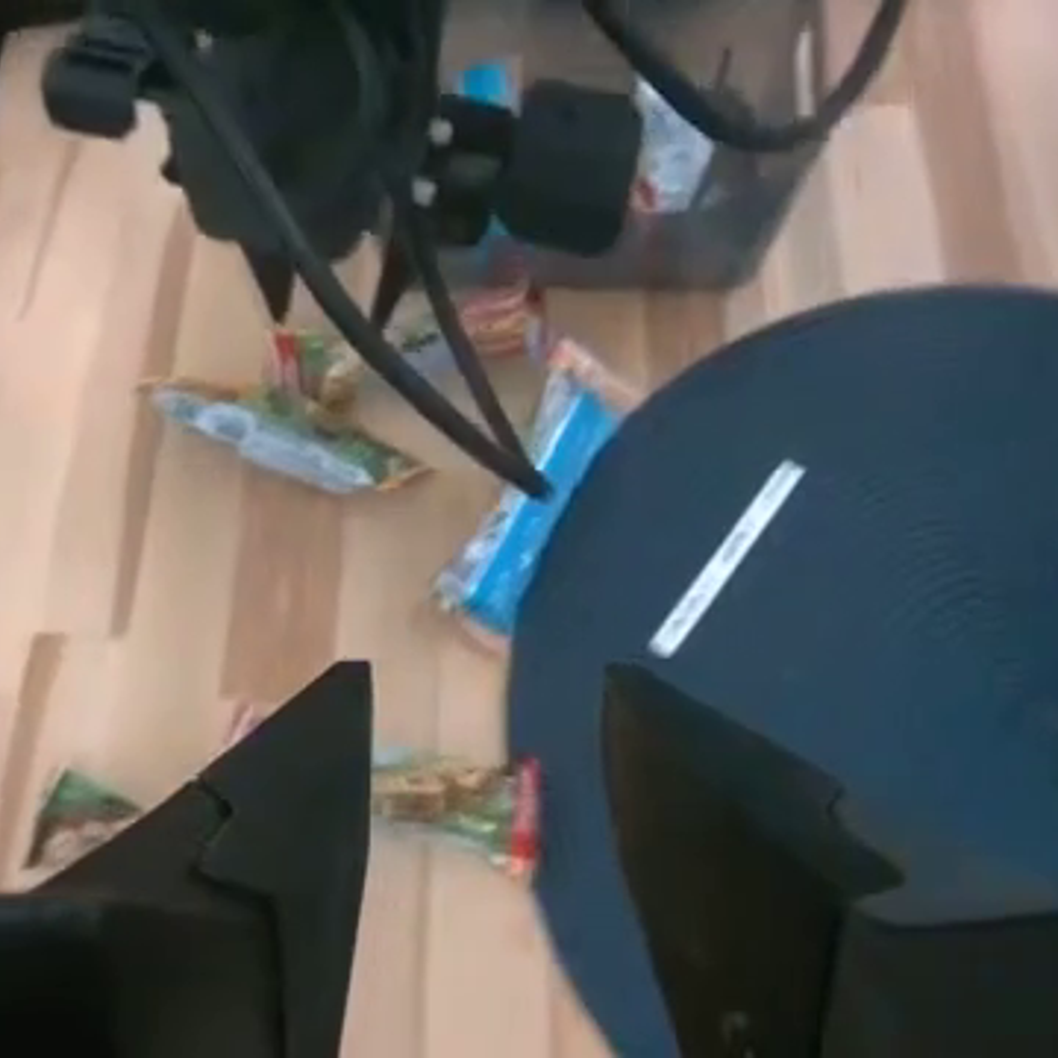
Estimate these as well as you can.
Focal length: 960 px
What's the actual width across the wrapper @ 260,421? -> It measures about 3.3 centimetres.
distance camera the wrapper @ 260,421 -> 41.6 centimetres from the camera.
